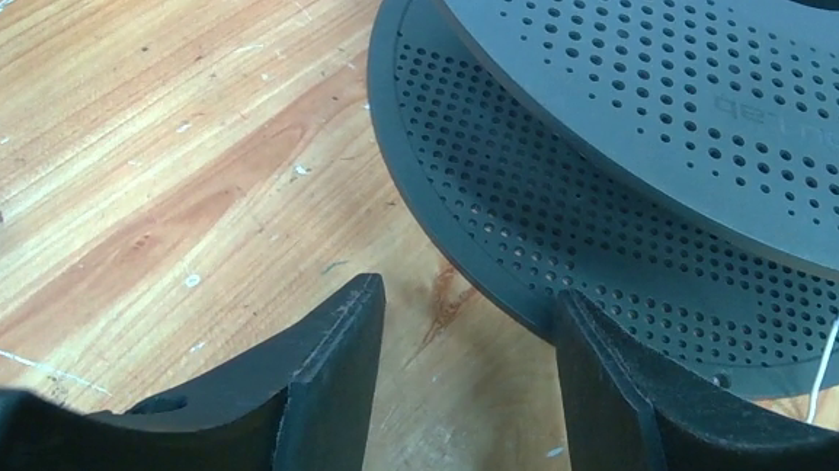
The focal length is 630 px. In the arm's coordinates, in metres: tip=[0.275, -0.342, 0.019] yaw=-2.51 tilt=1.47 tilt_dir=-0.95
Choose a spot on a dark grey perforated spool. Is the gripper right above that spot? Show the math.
Dark grey perforated spool: at (540, 227)
Spot straight below the gripper: (462, 313)
Offset right in the image ~ 0.018 m
Offset up in the image ~ 0.021 m
Image right, in the arm's axes = (cos(yaw), sin(yaw)) = (cos(-2.51), sin(-2.51)) = (-0.807, -0.590)
Image up, in the arm's axes = (-sin(yaw), cos(yaw)) = (0.590, -0.807)
Move = offset right * image right + offset up * image up = 0.018 * (-0.807, -0.590) + 0.021 * (0.590, -0.807) = (-0.002, -0.028) m
Target = tip + move = (0.275, -0.342) + (-0.002, -0.028) = (0.273, -0.370) m
Distance to move = sqrt((-0.002)**2 + (-0.028)**2) = 0.028 m
Lined up (within 0.02 m)? 0.028 >= 0.02, so no
